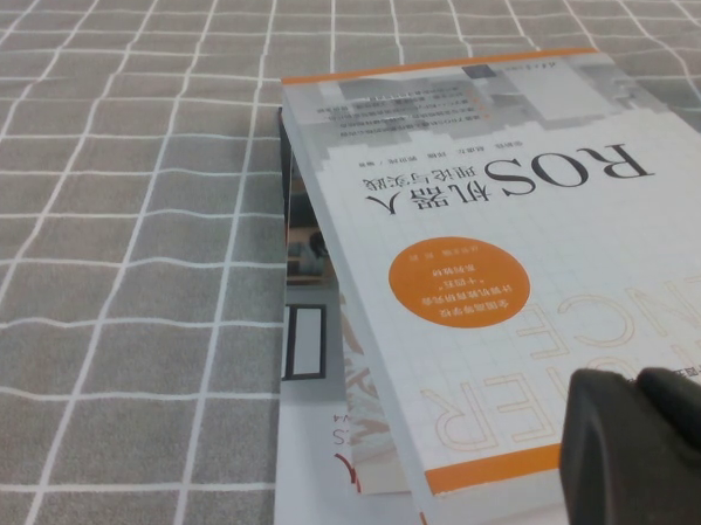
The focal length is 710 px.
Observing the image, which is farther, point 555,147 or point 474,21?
point 474,21

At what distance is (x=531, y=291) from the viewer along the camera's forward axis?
0.24m

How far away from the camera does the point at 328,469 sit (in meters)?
0.25

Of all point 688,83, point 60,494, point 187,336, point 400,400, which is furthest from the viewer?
point 688,83

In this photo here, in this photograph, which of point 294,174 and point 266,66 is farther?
point 266,66

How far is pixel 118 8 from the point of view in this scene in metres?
0.59

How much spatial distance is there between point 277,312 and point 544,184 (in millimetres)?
127

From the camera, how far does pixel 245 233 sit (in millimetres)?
361

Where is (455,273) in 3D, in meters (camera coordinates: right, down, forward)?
(0.036, 0.004, 0.243)

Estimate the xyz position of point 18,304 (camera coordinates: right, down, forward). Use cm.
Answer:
(-14.8, 1.9, 32.2)

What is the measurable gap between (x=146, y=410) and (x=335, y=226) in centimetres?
10.2

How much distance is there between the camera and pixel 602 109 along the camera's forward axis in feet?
1.10

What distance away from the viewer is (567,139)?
1.031ft

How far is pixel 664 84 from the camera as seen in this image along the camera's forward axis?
47.3cm

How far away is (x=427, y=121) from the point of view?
0.33 meters

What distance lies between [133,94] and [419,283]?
0.31 m

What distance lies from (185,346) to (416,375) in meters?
0.13

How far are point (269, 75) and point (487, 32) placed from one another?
0.17m

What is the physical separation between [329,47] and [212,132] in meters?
0.14

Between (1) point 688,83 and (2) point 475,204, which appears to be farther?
(1) point 688,83

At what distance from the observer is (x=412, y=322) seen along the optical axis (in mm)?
225

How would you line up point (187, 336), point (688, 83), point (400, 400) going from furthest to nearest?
point (688, 83) > point (187, 336) > point (400, 400)

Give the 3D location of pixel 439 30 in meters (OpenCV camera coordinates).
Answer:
(0.067, -0.175, 0.541)
